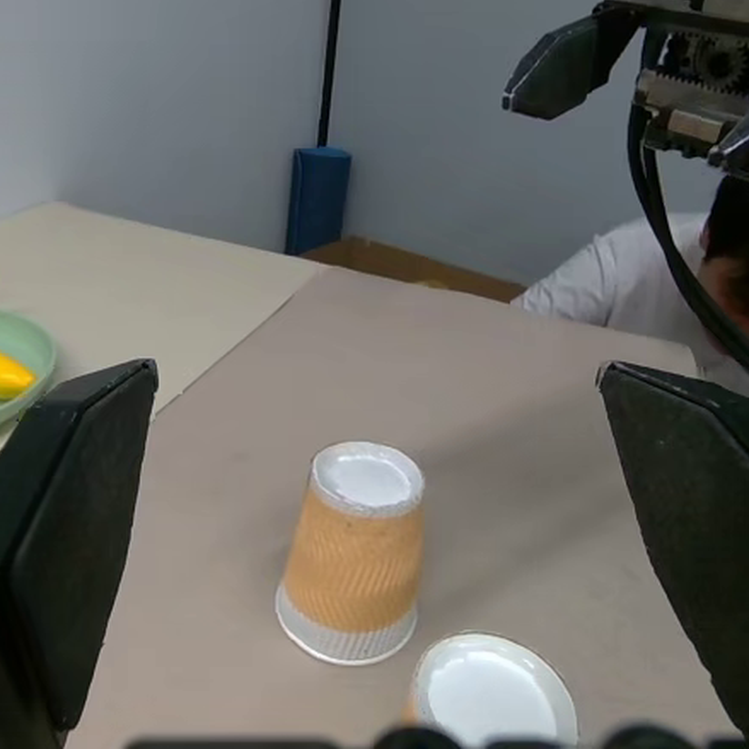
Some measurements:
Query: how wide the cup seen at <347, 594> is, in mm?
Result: 58 millimetres.
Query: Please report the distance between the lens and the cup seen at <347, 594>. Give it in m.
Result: 0.296 metres.
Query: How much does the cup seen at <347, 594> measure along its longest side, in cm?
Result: 10.2 centimetres.
